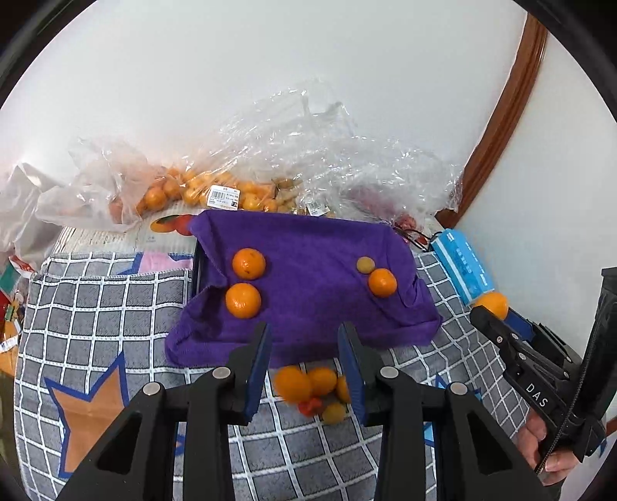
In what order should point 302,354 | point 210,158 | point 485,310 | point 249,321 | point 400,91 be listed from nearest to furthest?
1. point 485,310
2. point 302,354
3. point 249,321
4. point 210,158
5. point 400,91

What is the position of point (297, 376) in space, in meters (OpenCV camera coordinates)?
(-0.006, 0.102, 0.205)

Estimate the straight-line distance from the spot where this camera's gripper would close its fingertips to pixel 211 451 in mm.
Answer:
91

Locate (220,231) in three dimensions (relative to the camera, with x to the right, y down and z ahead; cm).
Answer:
(-12.0, -5.1, 32.3)

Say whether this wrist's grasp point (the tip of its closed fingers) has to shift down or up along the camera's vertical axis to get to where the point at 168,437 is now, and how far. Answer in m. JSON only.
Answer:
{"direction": "down", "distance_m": 0.021}

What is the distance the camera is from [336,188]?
0.376 meters

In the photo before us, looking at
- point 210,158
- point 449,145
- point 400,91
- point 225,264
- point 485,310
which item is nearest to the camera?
point 485,310

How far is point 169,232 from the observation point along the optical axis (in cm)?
31.5

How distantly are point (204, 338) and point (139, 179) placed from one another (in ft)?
0.816

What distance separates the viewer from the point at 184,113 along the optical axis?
0.312 metres

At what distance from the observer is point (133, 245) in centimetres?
28.0

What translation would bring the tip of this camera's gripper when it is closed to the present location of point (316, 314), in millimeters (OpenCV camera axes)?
(16, 24, 166)

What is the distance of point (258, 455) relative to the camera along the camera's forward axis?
0.171m

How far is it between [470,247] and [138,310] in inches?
23.20

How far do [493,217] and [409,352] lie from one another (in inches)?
20.41

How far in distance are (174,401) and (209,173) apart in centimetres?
36.2

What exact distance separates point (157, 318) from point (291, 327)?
0.519ft

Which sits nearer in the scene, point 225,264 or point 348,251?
point 225,264

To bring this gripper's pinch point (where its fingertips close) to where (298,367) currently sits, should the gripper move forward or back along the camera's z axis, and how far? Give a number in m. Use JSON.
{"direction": "forward", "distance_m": 0.115}

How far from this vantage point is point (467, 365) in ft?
0.938

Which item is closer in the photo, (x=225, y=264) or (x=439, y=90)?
(x=225, y=264)

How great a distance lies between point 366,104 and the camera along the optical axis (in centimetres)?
37.7

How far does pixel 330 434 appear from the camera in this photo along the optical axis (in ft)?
0.667

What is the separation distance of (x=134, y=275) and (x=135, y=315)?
2.32 inches

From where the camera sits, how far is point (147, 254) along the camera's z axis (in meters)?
0.279

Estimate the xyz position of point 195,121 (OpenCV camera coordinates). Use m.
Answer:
(-0.192, -0.259, 0.330)
